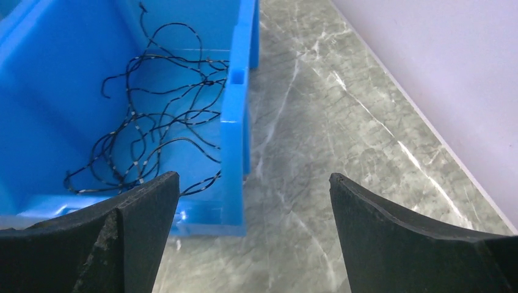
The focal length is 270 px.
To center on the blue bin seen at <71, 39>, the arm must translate left.
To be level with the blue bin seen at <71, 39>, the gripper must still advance 11.0 centimeters.
